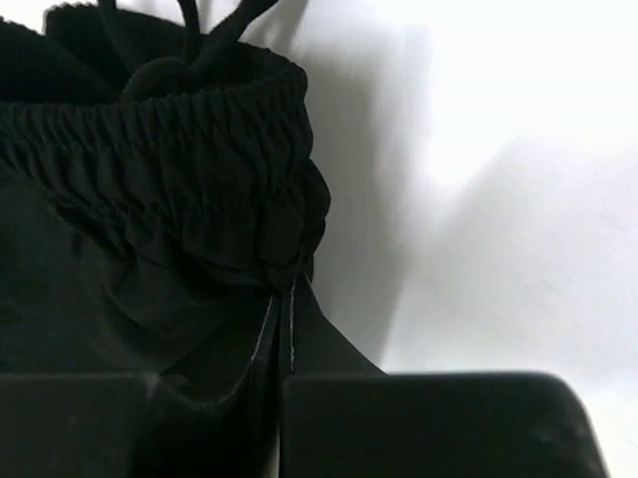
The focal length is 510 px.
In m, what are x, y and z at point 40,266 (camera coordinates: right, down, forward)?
(-0.081, 0.008, 0.146)

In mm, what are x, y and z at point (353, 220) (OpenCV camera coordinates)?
(13, -7, 186)

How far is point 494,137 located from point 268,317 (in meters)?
0.090

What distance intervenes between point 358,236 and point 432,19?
78 millimetres

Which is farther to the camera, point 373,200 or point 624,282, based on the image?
point 373,200

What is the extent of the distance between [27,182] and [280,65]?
0.077m

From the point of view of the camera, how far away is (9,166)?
121 mm

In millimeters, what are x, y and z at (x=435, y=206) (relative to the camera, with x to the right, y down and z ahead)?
(38, -11, 169)

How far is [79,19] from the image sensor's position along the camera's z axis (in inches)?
6.53

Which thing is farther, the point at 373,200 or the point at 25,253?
the point at 373,200

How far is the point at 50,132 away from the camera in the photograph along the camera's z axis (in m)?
0.117

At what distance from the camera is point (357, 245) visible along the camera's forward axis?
190mm

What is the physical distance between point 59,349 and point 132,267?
4.4 centimetres

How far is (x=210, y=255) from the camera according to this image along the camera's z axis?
0.430 ft

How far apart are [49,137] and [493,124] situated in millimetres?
120

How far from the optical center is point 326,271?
201mm

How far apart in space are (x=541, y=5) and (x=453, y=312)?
10.2 centimetres

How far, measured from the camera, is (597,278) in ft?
0.506

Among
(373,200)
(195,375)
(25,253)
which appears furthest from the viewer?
(373,200)

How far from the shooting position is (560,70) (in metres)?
0.136

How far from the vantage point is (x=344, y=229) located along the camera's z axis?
18.9 cm

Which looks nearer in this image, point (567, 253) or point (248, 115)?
point (248, 115)

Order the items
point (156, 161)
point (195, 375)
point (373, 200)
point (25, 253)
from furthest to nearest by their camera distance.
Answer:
point (373, 200), point (25, 253), point (156, 161), point (195, 375)
